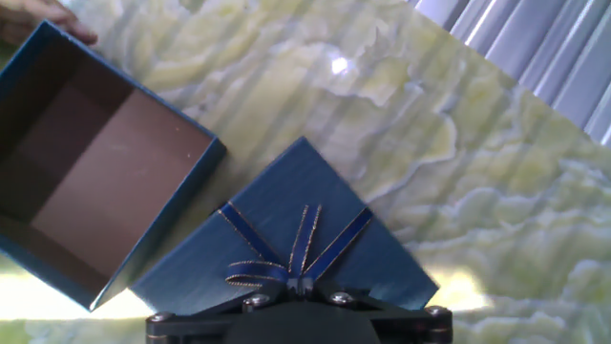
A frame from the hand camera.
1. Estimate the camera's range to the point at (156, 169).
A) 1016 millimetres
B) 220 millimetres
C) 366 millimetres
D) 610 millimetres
C
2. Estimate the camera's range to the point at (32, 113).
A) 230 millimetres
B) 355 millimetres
B
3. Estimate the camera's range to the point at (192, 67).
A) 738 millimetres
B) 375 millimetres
B
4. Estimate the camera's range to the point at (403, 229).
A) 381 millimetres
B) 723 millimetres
A
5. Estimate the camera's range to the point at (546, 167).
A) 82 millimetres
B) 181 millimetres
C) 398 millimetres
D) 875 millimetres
C
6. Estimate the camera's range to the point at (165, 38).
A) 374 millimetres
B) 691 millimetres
A
